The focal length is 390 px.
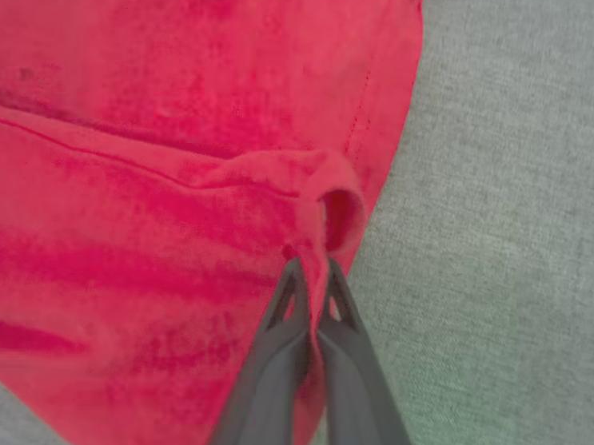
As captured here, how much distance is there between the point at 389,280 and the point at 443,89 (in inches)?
3.05

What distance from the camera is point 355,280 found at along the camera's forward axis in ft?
0.45

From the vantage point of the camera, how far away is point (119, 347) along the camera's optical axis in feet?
0.41

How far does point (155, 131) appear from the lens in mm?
142

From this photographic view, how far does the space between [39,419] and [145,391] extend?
4.7 centimetres

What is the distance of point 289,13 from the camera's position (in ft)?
0.48

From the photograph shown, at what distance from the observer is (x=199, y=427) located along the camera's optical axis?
0.399ft

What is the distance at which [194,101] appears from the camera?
0.14 m

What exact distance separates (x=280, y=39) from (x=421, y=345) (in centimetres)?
12.0

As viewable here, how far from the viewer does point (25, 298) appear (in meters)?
0.13

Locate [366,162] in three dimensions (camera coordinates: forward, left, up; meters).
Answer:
(0.136, -0.024, 0.021)

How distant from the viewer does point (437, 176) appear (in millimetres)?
144

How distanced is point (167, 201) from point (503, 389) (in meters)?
0.13

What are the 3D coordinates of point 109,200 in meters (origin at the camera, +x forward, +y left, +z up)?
(0.132, 0.062, 0.007)

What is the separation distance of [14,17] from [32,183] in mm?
80

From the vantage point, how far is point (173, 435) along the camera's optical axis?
0.404 ft

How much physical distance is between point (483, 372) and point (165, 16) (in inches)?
6.78

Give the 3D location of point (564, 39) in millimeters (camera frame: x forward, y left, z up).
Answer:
(155, -111, 76)
